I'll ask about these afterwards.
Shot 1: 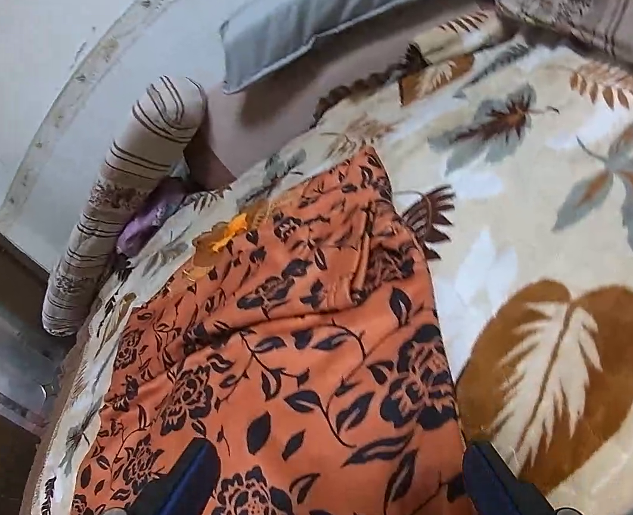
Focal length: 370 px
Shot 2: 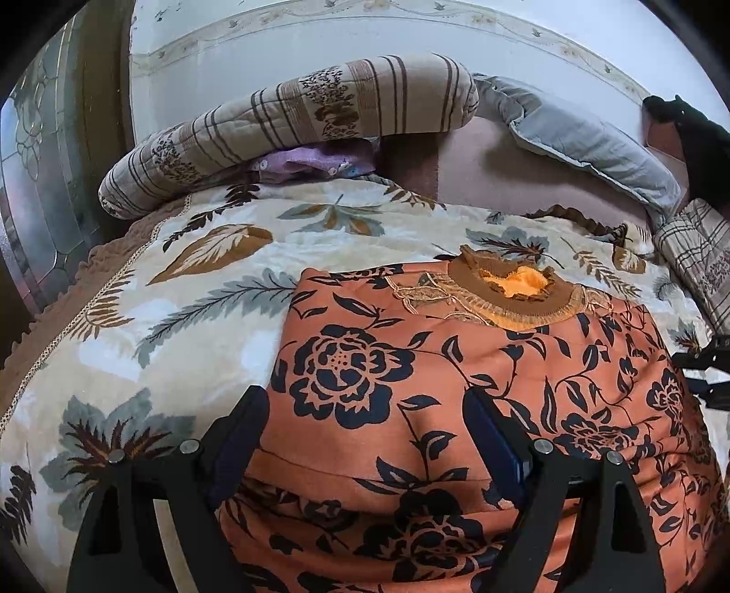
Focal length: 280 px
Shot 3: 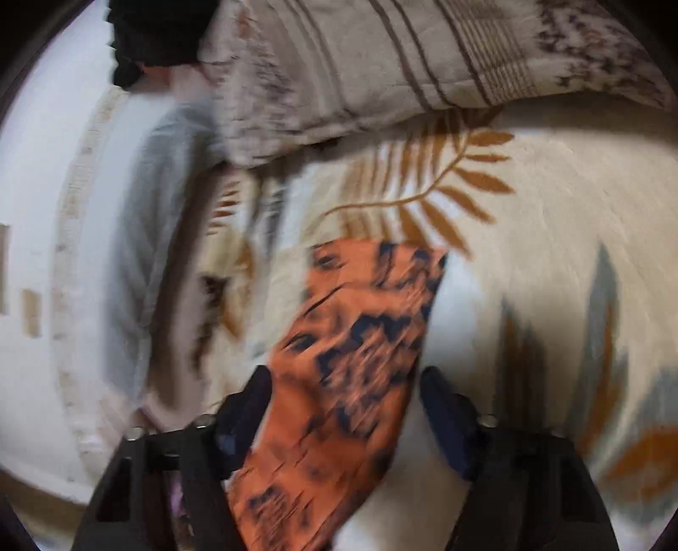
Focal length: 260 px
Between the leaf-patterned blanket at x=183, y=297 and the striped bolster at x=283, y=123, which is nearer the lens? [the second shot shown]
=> The leaf-patterned blanket is the nearer one.
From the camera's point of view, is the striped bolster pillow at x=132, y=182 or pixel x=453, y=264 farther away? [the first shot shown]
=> It would be the striped bolster pillow at x=132, y=182.
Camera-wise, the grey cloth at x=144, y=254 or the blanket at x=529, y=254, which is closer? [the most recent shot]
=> Going with the blanket.
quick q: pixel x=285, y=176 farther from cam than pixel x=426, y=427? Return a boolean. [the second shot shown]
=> True
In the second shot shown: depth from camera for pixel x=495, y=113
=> The camera is 19.0 inches from pixel x=495, y=113.
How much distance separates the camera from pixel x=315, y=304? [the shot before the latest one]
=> Approximately 8.1 inches.
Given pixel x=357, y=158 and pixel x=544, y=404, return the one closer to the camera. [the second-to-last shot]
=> I'd say pixel x=544, y=404.
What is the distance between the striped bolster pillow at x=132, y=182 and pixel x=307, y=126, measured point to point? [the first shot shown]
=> Close to 14.6 inches.
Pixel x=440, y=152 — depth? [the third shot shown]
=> About 6.1 inches from the camera.
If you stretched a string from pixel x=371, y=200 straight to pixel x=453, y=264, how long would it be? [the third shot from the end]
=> Close to 5.3 inches.
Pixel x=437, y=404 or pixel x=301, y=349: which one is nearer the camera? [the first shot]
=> Looks like pixel x=437, y=404.
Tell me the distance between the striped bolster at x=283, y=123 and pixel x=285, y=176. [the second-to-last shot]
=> 4.0 inches or so.
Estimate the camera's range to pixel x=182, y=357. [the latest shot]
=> It's roughly 17.5 inches from the lens.
